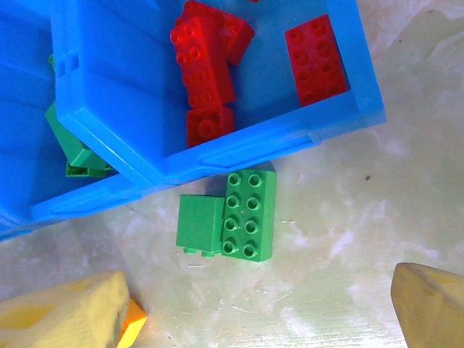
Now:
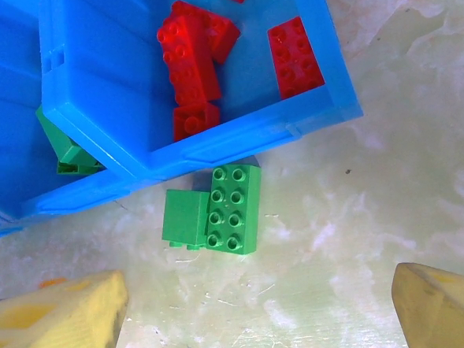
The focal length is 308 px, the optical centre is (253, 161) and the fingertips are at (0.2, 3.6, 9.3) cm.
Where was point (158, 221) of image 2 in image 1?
[170, 225]
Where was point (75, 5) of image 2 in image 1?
[87, 6]
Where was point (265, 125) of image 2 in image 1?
[285, 132]
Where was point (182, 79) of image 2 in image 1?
[196, 82]
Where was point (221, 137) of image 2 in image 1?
[239, 143]
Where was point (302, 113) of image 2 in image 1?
[324, 120]
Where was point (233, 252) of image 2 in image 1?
[250, 259]
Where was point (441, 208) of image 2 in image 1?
out of view
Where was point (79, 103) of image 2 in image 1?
[93, 107]
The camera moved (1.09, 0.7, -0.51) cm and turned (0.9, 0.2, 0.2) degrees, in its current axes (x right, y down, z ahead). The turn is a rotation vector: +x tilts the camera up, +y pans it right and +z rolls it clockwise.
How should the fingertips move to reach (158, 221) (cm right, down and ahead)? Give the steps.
Match in image 1: (170, 225)
Lens distortion: small
With the camera's turn undone = (170, 225) rotated by (-0.9, -0.2, -0.2) degrees = (169, 230)
Shift in x = 169 - 158 = 11 px
Pixels from centre = 169 - 253 = -84 px
Depth = (focal length × move right - pixels from centre × move ahead) / shift = (308 × 1.09 - (-84) × (-0.51)) / 11 = (335.72 - 42.84) / 11 = 292.88 / 11 = 26.6 cm
Right of the camera = (x - centre x) × depth / focal length = (158 - 253) × 26.6 / 308 = -8.2 cm
Down from the camera = (y - centre y) × depth / focal length = (221 - 161) × 26.6 / 308 = 5.2 cm
From the fingertips = (right, down, depth) - fingertips = (-8.2, 5.2, 26.6) - (0.2, 3.6, 9.3) = (-8.4, 1.6, 17.3) cm
Between the fingers? no
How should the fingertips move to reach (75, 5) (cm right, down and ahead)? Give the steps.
Match in image 1: (87, 6)
Lens distortion: small, but the parallax is too slight for a reliable depth
Depth ≈ 19.0 cm
Right of the camera ≈ -11.2 cm
Down from the camera ≈ -9.8 cm
From the fingertips = (right, down, depth) - fingertips = (-11.2, -9.8, 19.0) - (0.2, 3.6, 9.3) = (-11.4, -13.4, 9.7) cm
Between the fingers? no
